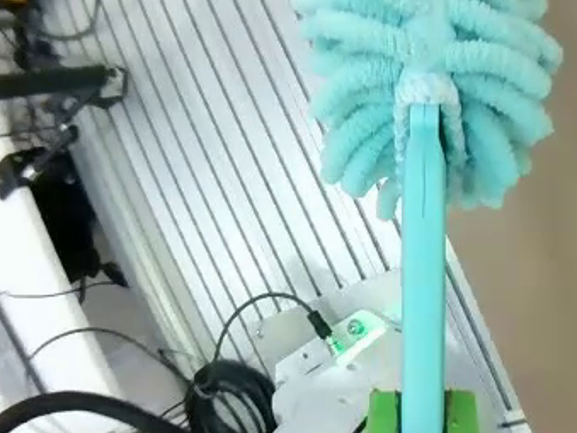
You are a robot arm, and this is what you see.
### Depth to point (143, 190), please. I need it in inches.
29.8 in

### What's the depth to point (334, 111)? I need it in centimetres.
13.8 cm

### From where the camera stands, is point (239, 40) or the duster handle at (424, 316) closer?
the duster handle at (424, 316)

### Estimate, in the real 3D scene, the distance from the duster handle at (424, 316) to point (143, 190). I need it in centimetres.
67.1 cm

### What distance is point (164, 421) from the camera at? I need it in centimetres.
48.8 cm

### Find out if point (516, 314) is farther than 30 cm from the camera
yep

